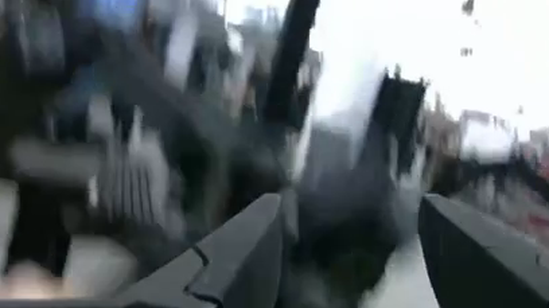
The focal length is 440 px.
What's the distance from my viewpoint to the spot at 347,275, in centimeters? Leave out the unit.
27.1
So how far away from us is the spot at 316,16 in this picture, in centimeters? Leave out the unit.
59.5
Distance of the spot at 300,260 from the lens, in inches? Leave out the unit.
10.9
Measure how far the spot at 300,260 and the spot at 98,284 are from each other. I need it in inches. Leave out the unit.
29.0
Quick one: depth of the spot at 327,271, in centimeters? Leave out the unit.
27.3
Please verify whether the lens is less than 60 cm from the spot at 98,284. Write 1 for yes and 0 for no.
0
